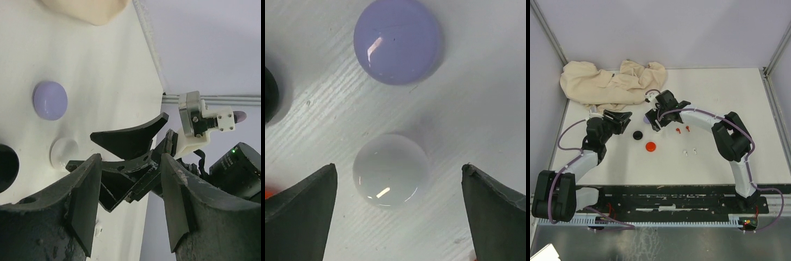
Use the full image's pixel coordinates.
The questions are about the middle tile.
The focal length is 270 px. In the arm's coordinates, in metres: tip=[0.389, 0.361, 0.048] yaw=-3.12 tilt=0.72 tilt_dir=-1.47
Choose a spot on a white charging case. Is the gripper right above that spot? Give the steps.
White charging case: pixel (390, 170)
Going straight down, the gripper lands at: (402, 157)
Offset right in the picture ~ -0.007 m
Offset up in the picture ~ -0.009 m
Picture right, in the arm's axes = (cos(yaw), sin(yaw)) = (cos(-3.12), sin(-3.12)) = (-1.000, -0.022)
Picture up, in the arm's axes = (-sin(yaw), cos(yaw)) = (0.022, -1.000)
Move = offset right * picture right + offset up * picture up = -0.007 * (-1.000, -0.022) + (-0.009) * (0.022, -1.000) = (0.007, 0.009) m
Goal = tip + move = (0.389, 0.361) + (0.007, 0.009) = (0.396, 0.370) m
Distance to move = sqrt(0.007**2 + 0.009**2) = 0.011 m
Lined up (within 0.02 m)? 0.011 < 0.02, so yes
